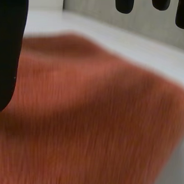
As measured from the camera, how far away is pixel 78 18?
77.3 cm

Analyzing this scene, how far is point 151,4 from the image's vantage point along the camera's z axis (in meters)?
0.647

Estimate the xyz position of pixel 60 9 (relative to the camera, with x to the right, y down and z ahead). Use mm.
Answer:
(-124, -327, 891)

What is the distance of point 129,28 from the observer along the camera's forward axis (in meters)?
0.723

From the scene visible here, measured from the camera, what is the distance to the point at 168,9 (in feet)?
2.012

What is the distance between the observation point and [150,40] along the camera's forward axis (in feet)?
2.204

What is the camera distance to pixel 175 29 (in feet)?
2.023

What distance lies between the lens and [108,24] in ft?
2.549

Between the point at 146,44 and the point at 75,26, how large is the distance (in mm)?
212

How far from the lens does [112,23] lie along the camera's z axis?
76.4 cm

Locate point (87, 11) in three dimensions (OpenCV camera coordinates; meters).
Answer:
(-0.017, -0.303, 0.832)

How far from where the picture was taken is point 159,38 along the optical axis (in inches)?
25.91

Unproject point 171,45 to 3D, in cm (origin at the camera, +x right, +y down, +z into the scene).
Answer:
(23.8, -14.0, 63.4)

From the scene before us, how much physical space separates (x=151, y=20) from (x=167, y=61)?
22.4cm
